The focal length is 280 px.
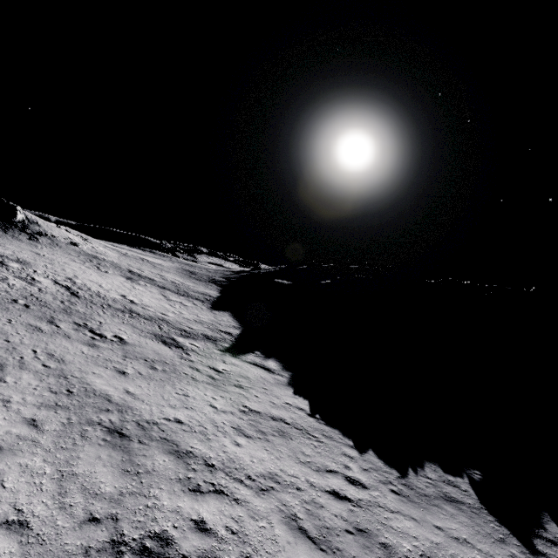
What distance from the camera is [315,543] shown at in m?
6.73

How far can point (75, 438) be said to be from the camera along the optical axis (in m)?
7.97

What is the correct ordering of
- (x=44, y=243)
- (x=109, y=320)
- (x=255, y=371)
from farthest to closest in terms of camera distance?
1. (x=44, y=243)
2. (x=109, y=320)
3. (x=255, y=371)

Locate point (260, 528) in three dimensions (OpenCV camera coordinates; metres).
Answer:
(-0.45, 6.04, 6.75)

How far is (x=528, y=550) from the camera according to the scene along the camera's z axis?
786 centimetres

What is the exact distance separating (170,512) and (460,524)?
8.37 m

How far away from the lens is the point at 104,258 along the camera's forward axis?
41.2 meters

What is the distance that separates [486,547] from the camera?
25.2 ft

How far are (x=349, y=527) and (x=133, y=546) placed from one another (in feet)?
17.2

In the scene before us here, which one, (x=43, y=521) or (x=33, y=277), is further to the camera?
(x=33, y=277)

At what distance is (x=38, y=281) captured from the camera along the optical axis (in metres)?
21.0

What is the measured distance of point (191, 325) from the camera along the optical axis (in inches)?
920

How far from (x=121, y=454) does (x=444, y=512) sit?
32.4 ft

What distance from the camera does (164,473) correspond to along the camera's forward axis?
25.0 ft

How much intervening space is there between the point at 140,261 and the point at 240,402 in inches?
1807

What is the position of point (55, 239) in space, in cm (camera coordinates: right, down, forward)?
(-3124, -554, 3897)

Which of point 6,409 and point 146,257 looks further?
point 146,257

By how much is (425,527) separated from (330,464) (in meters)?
3.08

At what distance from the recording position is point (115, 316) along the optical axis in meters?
19.4

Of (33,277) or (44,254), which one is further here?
(44,254)

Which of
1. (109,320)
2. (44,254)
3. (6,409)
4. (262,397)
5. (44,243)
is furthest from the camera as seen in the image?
(44,243)

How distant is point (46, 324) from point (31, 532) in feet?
39.0

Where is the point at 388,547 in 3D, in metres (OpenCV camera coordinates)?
(2.77, 6.79, 7.07)
